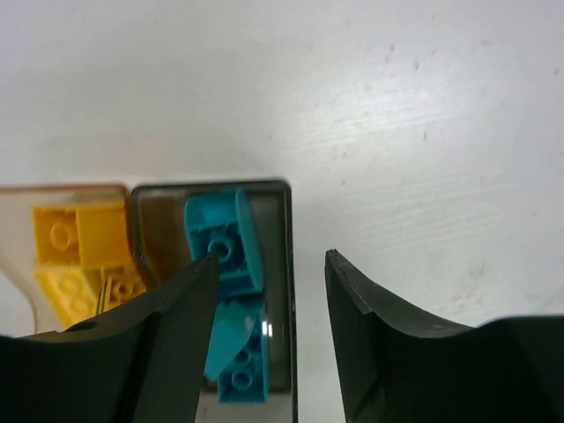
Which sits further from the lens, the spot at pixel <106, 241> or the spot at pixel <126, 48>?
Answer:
The spot at pixel <126, 48>
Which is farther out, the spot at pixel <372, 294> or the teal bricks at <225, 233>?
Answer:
The teal bricks at <225, 233>
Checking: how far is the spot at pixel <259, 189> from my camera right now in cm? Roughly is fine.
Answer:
23 centimeters
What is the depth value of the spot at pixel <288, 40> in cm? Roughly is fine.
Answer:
22 centimeters
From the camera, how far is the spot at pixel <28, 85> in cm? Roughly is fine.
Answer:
23 centimeters
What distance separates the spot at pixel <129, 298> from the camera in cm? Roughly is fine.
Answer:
20 centimeters
